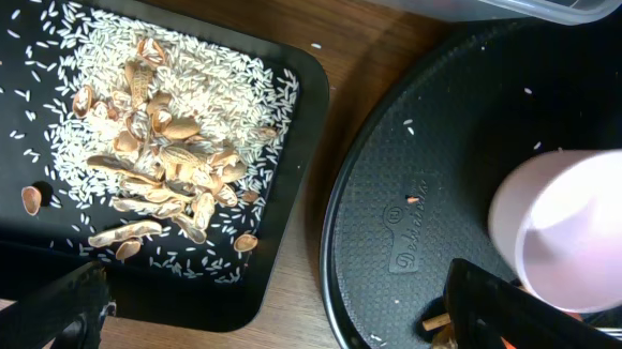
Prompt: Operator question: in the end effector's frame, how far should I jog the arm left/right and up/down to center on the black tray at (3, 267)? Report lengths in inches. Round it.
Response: Shift 7 inches left and 4 inches down.

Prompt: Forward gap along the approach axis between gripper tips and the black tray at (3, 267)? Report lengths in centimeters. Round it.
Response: I'd say 10 centimeters.

